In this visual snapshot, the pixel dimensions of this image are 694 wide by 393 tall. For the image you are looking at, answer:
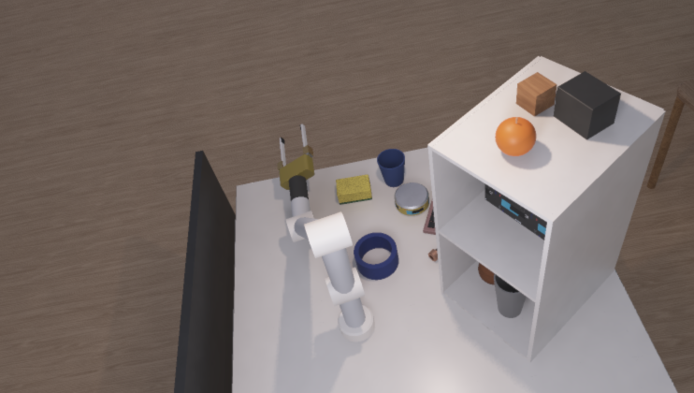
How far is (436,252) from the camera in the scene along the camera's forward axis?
4.289 feet

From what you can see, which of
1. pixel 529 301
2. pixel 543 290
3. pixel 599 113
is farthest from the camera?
pixel 529 301

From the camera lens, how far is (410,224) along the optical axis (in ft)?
4.594

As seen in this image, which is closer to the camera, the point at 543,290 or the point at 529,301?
the point at 543,290

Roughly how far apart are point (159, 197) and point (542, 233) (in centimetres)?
186.9

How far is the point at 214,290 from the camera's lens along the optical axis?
1360mm

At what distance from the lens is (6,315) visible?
2.225 meters

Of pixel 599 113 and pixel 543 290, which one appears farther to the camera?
pixel 543 290

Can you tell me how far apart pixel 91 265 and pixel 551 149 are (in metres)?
1.987

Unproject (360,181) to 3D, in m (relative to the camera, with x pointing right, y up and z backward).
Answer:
(0.034, 0.037, -1.462)

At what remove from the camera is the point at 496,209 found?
1.099 m

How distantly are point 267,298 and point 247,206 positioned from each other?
11.57 inches

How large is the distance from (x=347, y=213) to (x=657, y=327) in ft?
3.489

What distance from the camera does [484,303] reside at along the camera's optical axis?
4.015 feet

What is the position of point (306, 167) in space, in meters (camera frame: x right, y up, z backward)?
(-0.099, 0.072, -1.416)

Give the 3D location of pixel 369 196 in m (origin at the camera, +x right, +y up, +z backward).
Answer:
(0.058, -0.001, -1.460)

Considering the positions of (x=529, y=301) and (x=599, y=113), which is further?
(x=529, y=301)

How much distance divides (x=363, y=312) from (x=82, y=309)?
143.2 cm

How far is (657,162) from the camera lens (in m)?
2.000

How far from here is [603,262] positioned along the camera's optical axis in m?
1.124

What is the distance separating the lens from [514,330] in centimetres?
117.4

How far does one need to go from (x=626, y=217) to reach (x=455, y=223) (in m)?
0.311

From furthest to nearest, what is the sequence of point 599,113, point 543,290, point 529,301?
point 529,301 > point 543,290 > point 599,113
